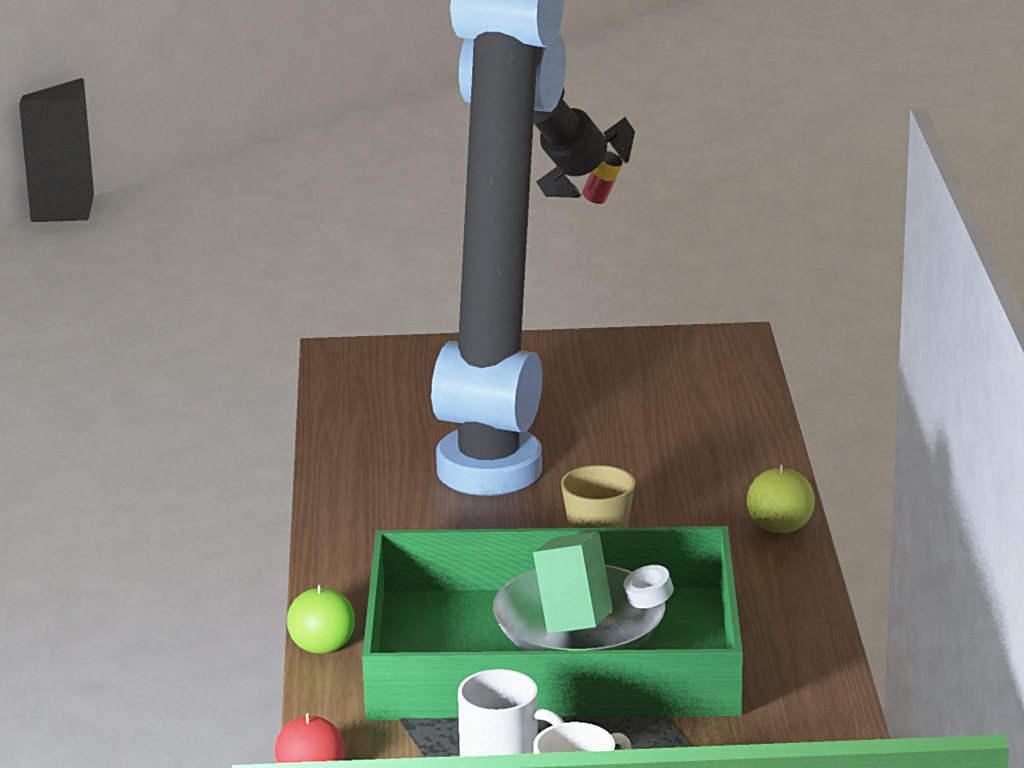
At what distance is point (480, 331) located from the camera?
3351 millimetres

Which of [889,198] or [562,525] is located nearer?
[562,525]

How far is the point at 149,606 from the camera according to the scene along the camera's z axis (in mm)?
4450

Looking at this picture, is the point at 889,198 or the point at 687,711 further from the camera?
the point at 889,198

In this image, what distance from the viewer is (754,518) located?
10.803ft

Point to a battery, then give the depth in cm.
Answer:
(602, 179), 368.8 cm

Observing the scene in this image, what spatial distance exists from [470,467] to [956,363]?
0.58 metres

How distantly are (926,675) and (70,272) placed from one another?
7.750 ft

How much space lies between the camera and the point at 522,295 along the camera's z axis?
336.7cm

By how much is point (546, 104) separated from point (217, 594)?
1.29 metres

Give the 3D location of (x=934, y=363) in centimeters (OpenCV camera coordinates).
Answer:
(51.7, -2.5, 359.7)

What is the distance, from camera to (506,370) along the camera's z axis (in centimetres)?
335.2

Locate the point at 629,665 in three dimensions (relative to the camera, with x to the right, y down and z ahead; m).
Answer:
(0.118, 0.282, 2.946)

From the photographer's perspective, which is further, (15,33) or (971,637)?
(15,33)

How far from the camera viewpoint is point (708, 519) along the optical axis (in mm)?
3340

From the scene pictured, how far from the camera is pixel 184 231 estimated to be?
5.74 m

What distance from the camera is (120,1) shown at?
19.040ft

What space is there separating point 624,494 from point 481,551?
175 mm
